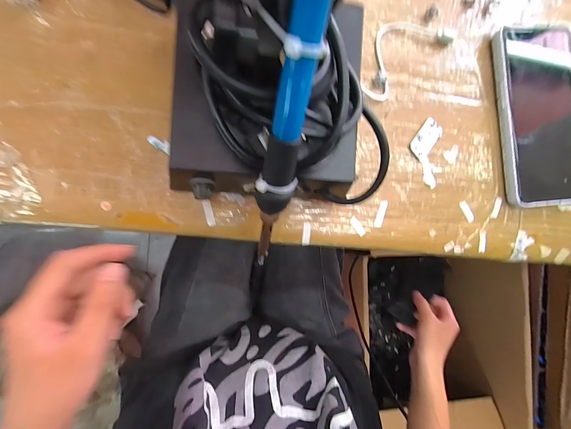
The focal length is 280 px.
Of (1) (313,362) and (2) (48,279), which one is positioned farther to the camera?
(1) (313,362)

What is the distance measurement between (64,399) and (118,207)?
12.7 centimetres

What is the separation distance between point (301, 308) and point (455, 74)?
1.103ft

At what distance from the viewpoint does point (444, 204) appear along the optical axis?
0.835 feet

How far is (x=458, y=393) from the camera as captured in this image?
803 mm

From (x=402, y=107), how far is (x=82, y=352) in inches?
11.88

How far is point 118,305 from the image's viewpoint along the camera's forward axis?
7.55 inches

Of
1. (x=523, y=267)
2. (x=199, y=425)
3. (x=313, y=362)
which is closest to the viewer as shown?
(x=199, y=425)

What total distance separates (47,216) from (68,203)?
0.02 m

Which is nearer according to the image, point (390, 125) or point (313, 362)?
point (390, 125)

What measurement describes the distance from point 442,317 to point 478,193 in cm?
25.5

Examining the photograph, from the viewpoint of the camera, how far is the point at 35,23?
0.21 metres

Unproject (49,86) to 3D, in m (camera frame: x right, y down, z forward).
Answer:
(-0.178, -0.096, 0.210)

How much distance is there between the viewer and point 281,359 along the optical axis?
14.19 inches

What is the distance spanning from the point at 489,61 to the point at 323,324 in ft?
1.20

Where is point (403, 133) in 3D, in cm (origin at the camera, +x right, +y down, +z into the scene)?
(10.5, -7.2, 24.7)

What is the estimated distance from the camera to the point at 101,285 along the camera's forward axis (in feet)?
0.60

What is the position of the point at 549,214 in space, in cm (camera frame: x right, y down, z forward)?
(25.4, 0.0, 26.9)

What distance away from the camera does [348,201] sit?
0.679ft

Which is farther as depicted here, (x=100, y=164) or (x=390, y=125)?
(x=390, y=125)

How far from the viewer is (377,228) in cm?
24.5

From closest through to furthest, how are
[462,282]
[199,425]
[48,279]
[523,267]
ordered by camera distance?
[48,279]
[199,425]
[523,267]
[462,282]

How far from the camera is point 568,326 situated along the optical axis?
67.2 centimetres
